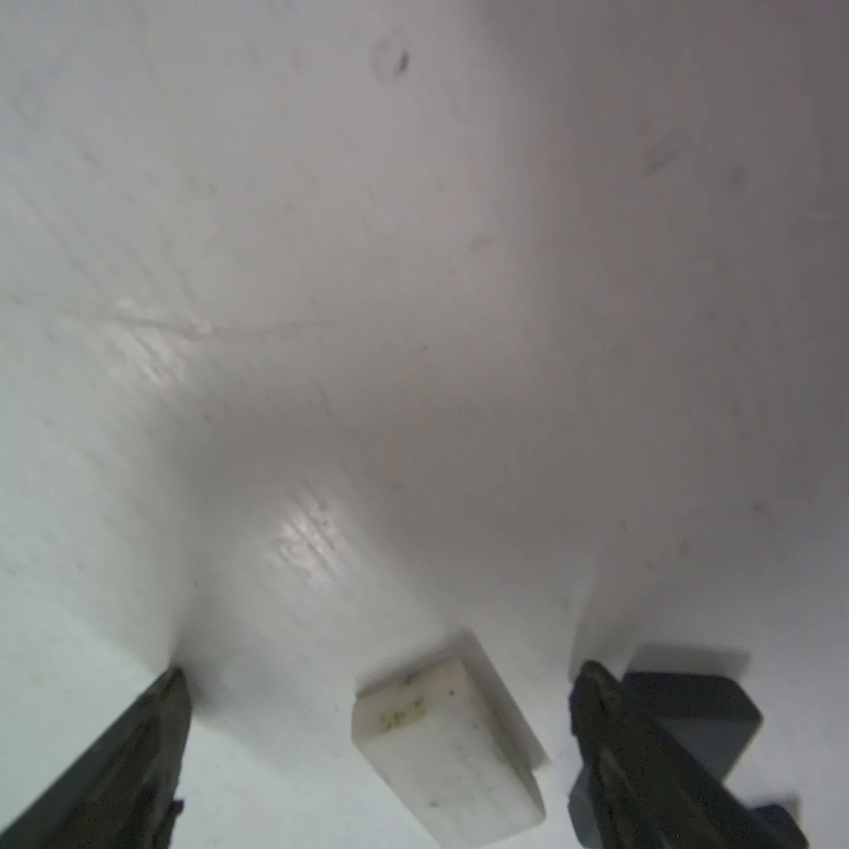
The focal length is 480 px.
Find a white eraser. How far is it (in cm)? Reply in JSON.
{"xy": [446, 749], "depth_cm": 9.3}
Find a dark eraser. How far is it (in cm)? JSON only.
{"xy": [697, 714], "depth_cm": 9.3}
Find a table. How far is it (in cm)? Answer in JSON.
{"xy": [78, 295], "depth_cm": 6.2}
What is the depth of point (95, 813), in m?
0.065
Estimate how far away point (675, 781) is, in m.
0.065
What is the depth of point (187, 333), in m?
0.065
